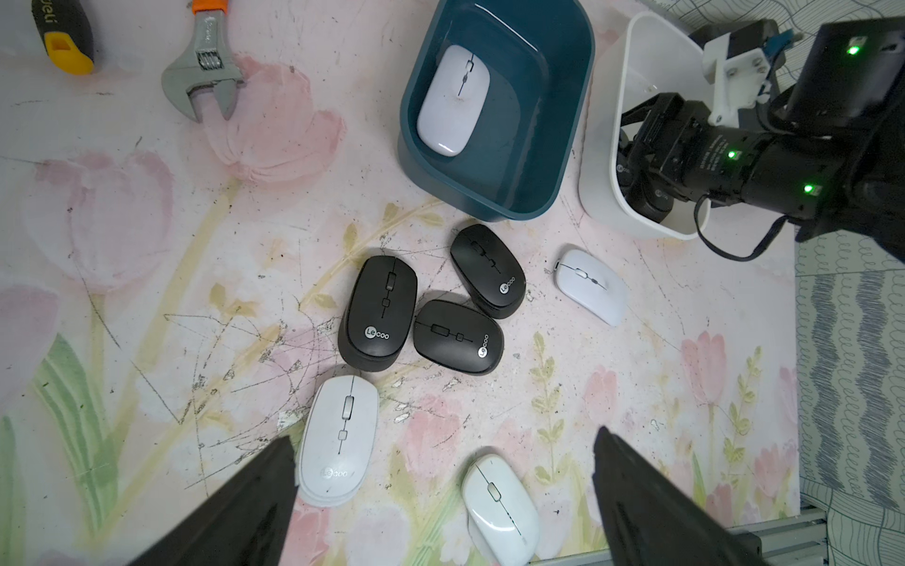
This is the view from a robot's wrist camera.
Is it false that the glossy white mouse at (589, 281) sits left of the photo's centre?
yes

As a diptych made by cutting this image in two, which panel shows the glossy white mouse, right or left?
right

